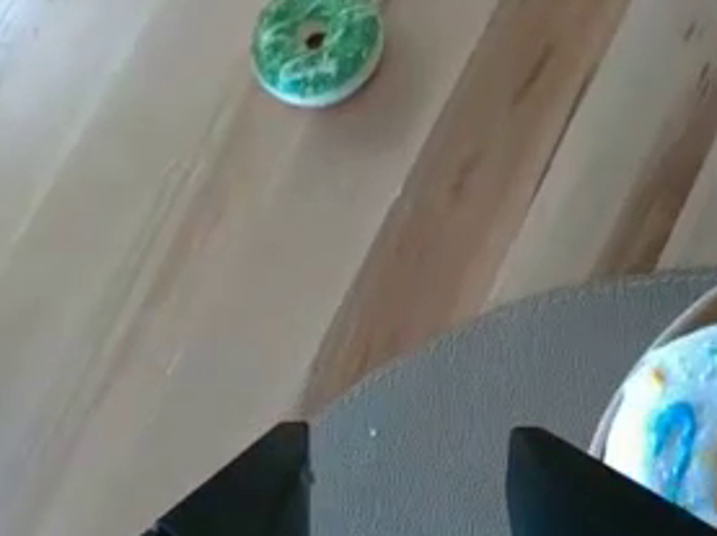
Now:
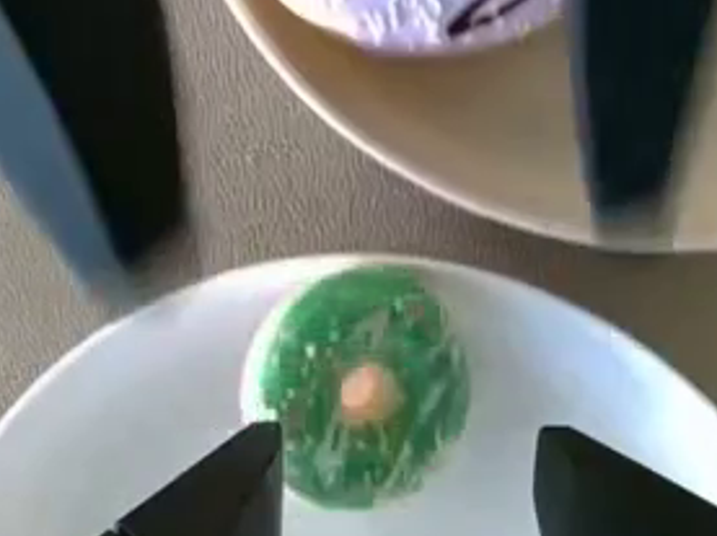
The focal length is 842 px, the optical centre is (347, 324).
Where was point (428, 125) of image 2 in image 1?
out of view
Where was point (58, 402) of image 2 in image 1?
out of view
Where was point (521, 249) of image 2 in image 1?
out of view
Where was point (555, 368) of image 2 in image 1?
out of view
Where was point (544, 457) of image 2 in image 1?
on the gripper
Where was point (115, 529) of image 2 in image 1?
on the gripper
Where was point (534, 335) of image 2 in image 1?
out of view
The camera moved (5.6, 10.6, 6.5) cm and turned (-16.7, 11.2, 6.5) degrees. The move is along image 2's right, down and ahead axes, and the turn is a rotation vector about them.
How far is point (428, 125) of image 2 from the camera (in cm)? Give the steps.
Same point in image 1: out of view, so can't triangulate
Depth ≈ 17.2 cm
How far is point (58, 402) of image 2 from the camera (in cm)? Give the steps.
Same point in image 1: out of view, so can't triangulate
Depth ≈ 18.0 cm
